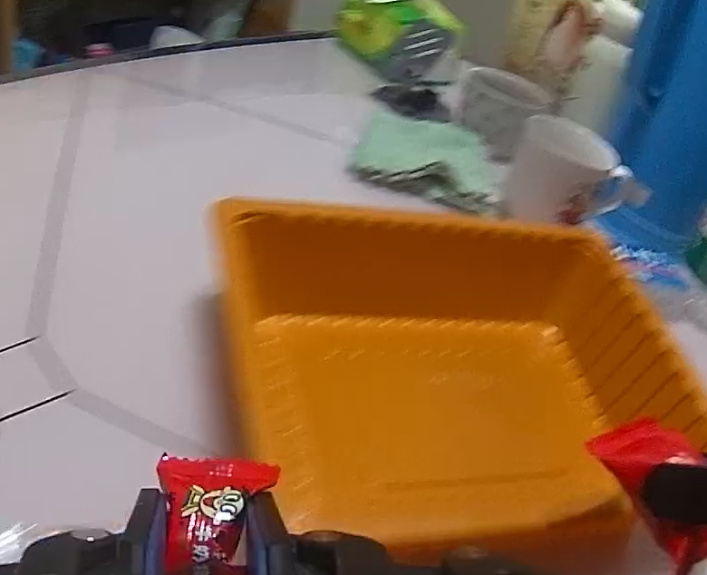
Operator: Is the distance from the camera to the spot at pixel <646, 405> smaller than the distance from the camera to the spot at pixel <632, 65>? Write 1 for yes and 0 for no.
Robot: 1
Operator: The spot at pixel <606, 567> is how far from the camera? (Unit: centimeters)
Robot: 32.5 centimeters.
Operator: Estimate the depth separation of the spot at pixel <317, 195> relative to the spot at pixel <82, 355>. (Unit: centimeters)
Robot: 18.5 centimeters.
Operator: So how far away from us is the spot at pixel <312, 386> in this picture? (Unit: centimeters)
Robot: 36.3 centimeters.
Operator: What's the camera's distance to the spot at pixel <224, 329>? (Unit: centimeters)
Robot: 38.3 centimeters.
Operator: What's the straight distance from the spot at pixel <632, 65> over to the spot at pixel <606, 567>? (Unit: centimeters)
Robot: 40.5 centimeters.
